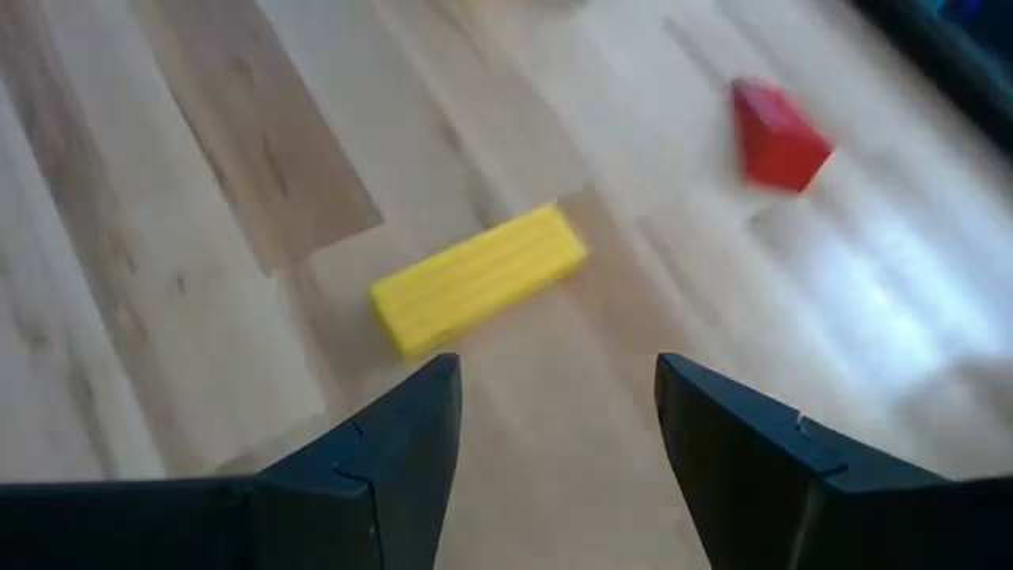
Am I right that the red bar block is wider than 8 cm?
Nope.
